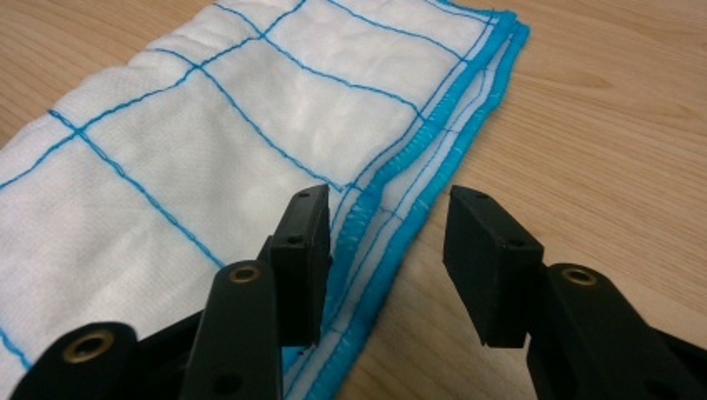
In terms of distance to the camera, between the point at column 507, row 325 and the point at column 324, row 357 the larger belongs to the point at column 324, row 357.
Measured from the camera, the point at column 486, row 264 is 7.2 cm away.
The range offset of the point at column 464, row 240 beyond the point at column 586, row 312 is 2.7 cm.
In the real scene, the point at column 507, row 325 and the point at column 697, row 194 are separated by 12.3 cm, point to point.
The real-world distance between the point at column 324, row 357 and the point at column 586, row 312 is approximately 7.6 cm.
